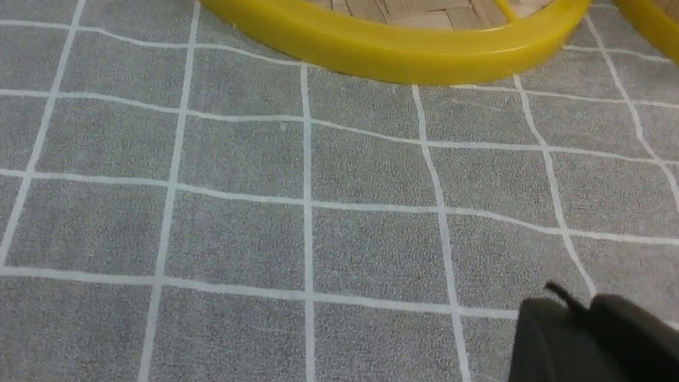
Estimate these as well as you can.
Comparing how far pixel (67, 169) and pixel (654, 215) are from the camera, the nearer is pixel (67, 169).
Measured from the camera, pixel (493, 105) is 329 mm away.
Of the pair pixel (439, 123) and pixel (654, 17), the one farther out is pixel (654, 17).
In terms of distance to the camera, between pixel (293, 70) and pixel (387, 272) the larger belongs to pixel (293, 70).
